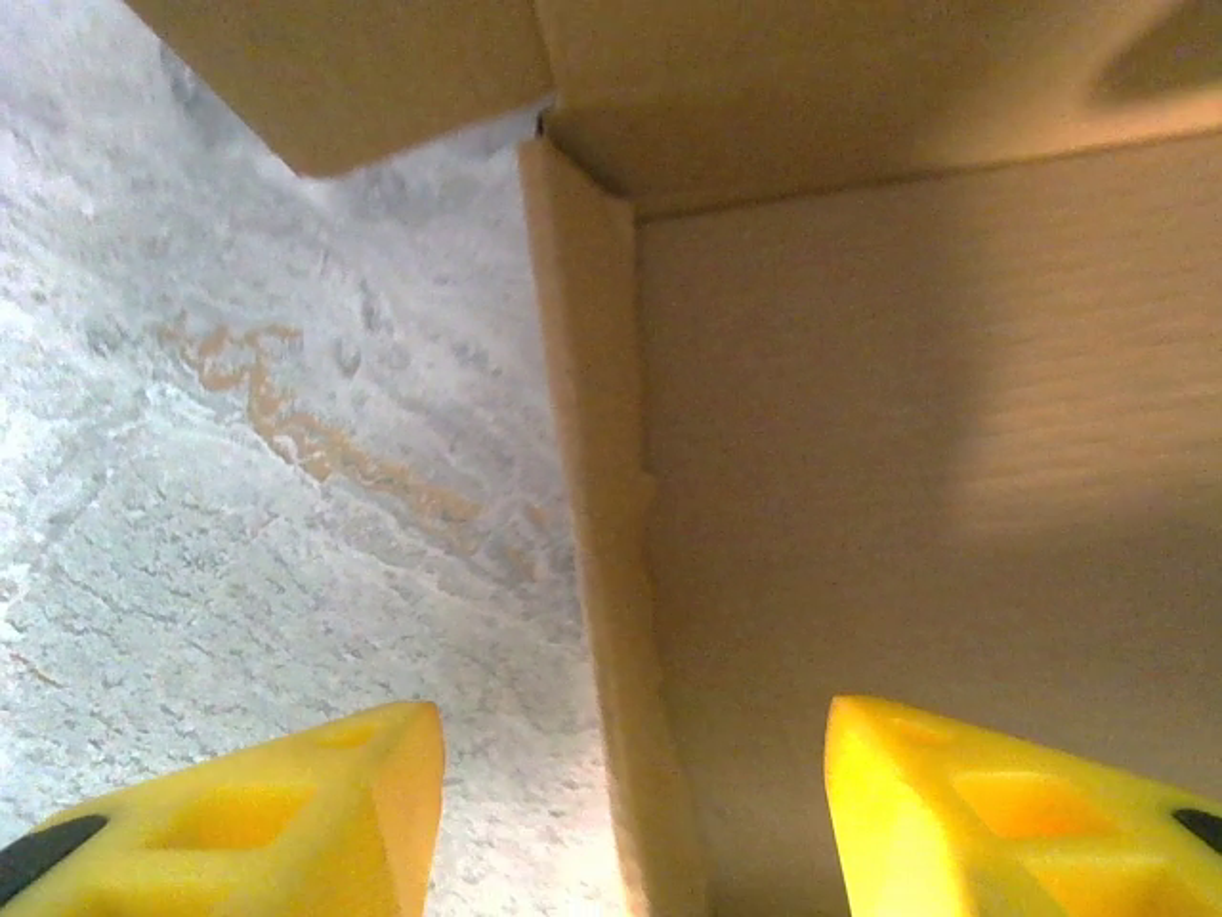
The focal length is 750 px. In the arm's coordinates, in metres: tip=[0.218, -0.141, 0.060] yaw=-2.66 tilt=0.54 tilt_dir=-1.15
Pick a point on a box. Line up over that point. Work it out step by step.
Box: pixel (881, 266)
Spot straight below the gripper: (623, 682)
Offset right in the image: about 0.050 m
Offset up in the image: about 0.076 m
Image right, in the arm's axes = (cos(yaw), sin(yaw)) = (cos(-2.66), sin(-2.66)) = (-0.886, -0.463)
Image up, in the arm's axes = (-sin(yaw), cos(yaw)) = (0.463, -0.886)
Move = offset right * image right + offset up * image up = 0.050 * (-0.886, -0.463) + 0.076 * (0.463, -0.886) = (-0.009, -0.090) m
New position = tip + move = (0.218, -0.141) + (-0.009, -0.090) = (0.209, -0.231) m
Distance to move = sqrt((-0.009)^2 + (-0.090)^2) = 0.090 m
Lined up before moving (within 0.02 m)? 0.090 >= 0.02, so no
